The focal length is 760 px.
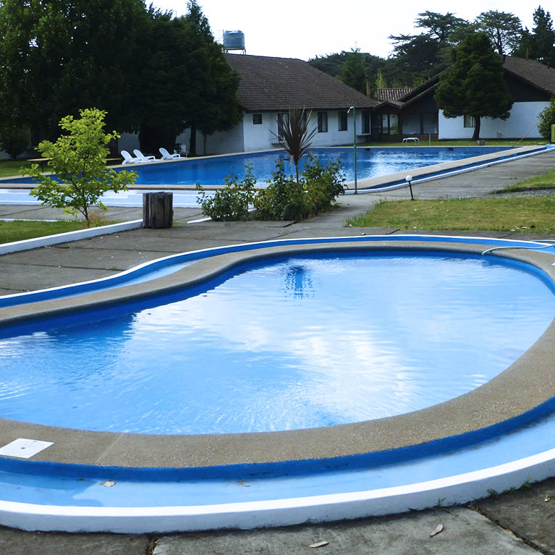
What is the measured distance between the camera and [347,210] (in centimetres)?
1647

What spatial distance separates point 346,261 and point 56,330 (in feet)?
16.2

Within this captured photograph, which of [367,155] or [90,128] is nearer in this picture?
[90,128]

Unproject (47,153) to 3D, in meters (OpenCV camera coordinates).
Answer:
(-4.13, -2.22, 13.62)

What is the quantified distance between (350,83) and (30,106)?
30.7m

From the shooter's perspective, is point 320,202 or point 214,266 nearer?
point 214,266

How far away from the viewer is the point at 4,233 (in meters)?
14.1

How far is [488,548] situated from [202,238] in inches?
404

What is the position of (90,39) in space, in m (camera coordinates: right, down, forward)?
(-8.73, -11.08, 35.32)

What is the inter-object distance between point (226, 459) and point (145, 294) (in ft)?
17.2

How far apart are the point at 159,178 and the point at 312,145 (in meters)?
20.4

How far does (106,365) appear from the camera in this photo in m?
7.33

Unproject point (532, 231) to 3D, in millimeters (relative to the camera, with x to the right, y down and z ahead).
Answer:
(4182, -749, 12447)

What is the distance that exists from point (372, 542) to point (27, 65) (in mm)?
34901

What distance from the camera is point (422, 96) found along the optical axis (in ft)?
166

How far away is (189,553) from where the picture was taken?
3388 mm

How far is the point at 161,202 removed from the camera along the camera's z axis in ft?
46.6

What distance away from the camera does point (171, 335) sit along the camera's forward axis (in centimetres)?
824

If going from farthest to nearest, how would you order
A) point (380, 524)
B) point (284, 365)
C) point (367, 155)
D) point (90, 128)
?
point (367, 155) → point (90, 128) → point (284, 365) → point (380, 524)

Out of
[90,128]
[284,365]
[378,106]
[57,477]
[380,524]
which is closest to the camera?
[380,524]

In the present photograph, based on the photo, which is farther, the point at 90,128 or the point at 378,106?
the point at 378,106

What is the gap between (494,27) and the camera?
243 feet

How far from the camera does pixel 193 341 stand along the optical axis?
8002 mm
